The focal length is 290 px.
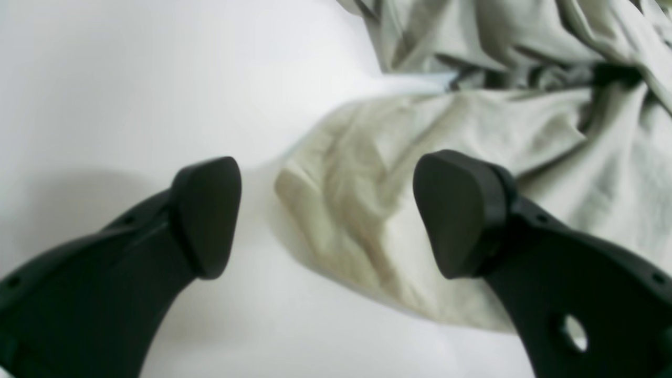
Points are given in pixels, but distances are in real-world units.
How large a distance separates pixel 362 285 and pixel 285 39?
5.95 inches

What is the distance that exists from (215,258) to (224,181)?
0.025 metres

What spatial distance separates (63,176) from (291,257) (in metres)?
0.133

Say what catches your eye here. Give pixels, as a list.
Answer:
- T-shirt (357, 221)

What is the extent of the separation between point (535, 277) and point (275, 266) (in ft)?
0.409

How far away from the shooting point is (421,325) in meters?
0.158

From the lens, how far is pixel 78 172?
155 mm

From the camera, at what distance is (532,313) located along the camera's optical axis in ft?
0.217

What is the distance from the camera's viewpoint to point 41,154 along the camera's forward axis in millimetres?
155

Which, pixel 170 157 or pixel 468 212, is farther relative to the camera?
pixel 170 157

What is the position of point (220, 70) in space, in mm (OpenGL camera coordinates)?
(-71, 72, -167)

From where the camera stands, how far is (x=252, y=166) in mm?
162

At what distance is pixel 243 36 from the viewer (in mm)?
171

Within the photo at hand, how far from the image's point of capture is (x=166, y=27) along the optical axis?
0.168 metres

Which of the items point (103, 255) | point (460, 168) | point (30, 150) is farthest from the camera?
point (30, 150)

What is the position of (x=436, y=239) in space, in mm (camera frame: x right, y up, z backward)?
(29, -15, -89)

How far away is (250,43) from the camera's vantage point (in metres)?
0.170
